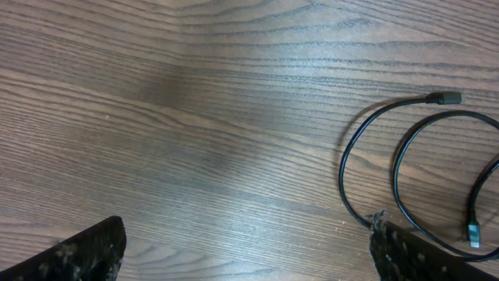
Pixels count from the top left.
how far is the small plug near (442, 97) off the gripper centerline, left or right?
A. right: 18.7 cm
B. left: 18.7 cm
A. right: 18.7 cm

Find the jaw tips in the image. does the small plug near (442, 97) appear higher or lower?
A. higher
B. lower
A. higher

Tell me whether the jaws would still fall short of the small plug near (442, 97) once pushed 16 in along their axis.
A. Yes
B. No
B. No

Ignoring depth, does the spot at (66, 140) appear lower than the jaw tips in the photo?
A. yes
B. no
B. no

